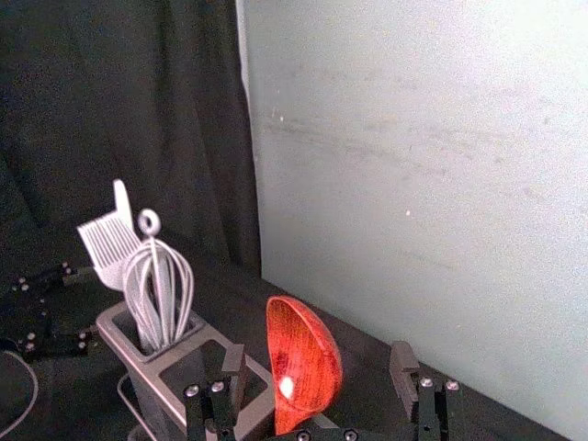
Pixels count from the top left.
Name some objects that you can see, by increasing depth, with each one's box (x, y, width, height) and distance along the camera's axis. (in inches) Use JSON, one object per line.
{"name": "red wooden ladle", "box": [266, 296, 77, 139], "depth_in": 8.0}
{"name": "gray utensil holder", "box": [96, 302, 178, 139], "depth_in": 9.2}
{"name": "gray slotted spatula", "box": [77, 180, 64, 111], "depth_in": 9.8}

